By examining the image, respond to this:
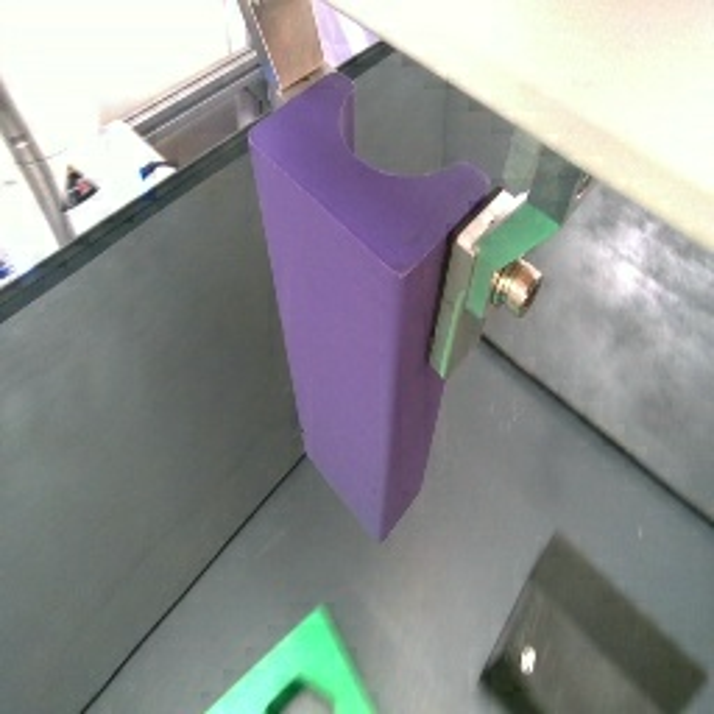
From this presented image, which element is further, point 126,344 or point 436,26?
point 126,344

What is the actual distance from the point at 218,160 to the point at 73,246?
0.132 m

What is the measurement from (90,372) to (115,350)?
21mm

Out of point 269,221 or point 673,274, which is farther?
point 673,274

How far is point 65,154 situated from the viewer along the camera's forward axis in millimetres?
420

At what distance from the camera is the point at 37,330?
307 mm

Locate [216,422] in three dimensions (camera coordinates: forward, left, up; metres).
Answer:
(0.377, 0.115, -0.041)

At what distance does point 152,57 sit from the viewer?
2.468 feet

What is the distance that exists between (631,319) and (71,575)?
51.5 centimetres

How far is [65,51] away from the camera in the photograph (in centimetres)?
42.2

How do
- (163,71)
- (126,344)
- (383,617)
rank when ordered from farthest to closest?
(163,71)
(383,617)
(126,344)

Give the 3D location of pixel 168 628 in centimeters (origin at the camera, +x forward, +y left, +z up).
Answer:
(35.7, 14.8, -16.6)

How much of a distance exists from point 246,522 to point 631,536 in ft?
1.152

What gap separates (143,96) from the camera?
76.4 centimetres

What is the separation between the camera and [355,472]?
206 mm

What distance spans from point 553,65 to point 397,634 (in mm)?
355

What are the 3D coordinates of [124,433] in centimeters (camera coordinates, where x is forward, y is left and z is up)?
(33.8, 17.5, -4.3)

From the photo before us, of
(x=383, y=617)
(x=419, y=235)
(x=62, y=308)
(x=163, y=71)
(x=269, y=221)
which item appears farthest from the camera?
(x=163, y=71)

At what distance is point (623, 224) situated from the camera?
0.428 metres

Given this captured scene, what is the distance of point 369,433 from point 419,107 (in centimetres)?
41.0

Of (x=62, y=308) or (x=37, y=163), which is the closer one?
(x=62, y=308)

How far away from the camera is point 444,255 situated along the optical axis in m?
0.119

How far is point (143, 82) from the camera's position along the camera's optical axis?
2.479 ft
